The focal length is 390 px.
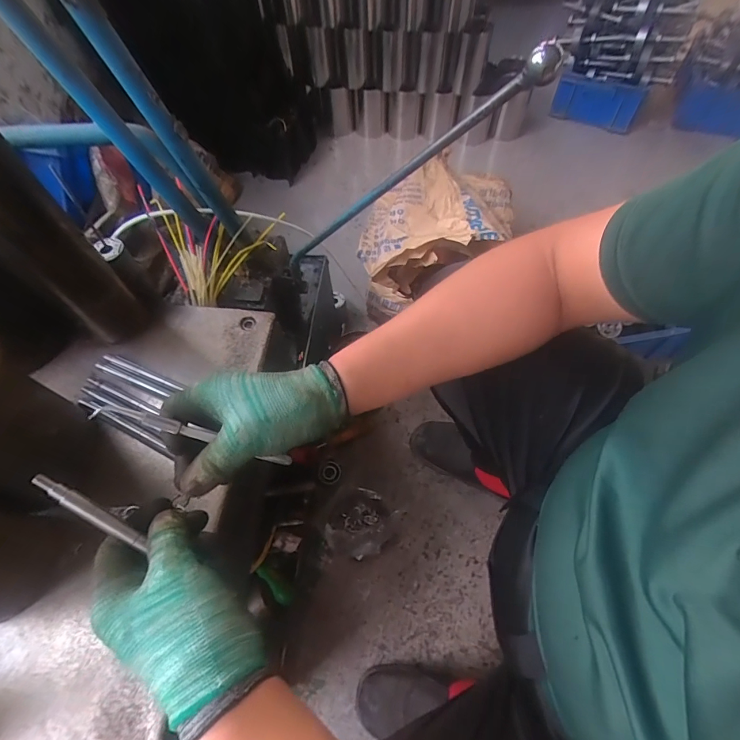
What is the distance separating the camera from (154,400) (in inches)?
17.20

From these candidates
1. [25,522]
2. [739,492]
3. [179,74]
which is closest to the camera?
[739,492]

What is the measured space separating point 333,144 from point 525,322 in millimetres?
1373

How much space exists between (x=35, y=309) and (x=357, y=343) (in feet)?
1.262

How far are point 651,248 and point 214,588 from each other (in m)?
0.368

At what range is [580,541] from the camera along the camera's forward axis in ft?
0.914

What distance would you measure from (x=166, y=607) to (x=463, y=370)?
28.6 centimetres

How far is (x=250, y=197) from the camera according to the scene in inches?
51.18

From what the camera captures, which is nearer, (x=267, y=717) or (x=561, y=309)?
(x=267, y=717)

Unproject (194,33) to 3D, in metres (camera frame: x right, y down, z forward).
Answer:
(-0.455, -0.872, 1.017)

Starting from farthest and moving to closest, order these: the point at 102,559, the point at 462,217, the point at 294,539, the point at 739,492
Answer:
1. the point at 462,217
2. the point at 294,539
3. the point at 102,559
4. the point at 739,492

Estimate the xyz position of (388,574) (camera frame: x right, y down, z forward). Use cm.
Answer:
(3.4, 38.4, 73.8)

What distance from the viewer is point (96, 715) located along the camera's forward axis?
0.997 ft

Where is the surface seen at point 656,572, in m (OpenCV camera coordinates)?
(0.172, 0.122, 0.236)

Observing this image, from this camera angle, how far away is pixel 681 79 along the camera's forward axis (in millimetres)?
1296

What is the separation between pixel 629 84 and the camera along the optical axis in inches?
49.36

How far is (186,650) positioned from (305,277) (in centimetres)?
65.4

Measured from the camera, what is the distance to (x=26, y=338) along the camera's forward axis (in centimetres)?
44.6

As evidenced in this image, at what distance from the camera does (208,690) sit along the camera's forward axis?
22.2cm

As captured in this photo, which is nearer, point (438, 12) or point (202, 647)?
point (202, 647)

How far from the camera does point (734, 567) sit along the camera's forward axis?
8.21 inches

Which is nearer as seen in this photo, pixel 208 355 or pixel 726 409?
pixel 726 409

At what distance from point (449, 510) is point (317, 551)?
0.892 feet
